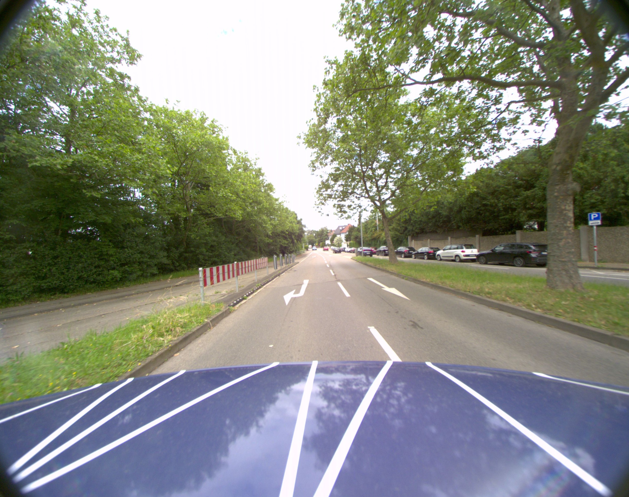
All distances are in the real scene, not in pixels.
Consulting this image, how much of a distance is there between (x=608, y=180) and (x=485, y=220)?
8.33 metres

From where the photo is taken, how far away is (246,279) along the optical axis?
1368 centimetres

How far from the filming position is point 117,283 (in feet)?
39.9

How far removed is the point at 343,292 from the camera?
27.4 feet

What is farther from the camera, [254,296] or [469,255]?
[469,255]

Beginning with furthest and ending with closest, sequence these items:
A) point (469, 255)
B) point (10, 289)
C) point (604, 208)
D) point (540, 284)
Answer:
point (469, 255) > point (604, 208) > point (10, 289) > point (540, 284)

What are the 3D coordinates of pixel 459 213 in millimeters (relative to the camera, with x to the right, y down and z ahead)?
(15381, -4045, 23623)

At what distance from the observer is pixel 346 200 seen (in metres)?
19.5

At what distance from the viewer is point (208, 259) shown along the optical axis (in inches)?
823

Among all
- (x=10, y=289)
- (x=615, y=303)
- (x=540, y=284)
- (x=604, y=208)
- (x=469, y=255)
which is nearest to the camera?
(x=615, y=303)

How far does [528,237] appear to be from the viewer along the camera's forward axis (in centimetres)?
1723

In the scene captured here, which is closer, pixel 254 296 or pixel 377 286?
pixel 254 296

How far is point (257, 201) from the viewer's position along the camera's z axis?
24386 mm

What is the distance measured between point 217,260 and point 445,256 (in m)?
22.0

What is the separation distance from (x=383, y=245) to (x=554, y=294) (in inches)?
1570

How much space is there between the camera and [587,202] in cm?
1331

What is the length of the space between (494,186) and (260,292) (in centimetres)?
2084

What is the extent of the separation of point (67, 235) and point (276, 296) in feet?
42.0

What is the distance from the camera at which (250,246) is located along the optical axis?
35.0 meters

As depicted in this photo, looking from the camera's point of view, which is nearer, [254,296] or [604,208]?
[254,296]

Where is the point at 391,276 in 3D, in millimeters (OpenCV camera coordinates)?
(4214, 1424, 12277)

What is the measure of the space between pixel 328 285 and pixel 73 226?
38.6ft

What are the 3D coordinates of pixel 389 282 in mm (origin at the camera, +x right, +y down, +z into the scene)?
(3437, 1470, 10303)
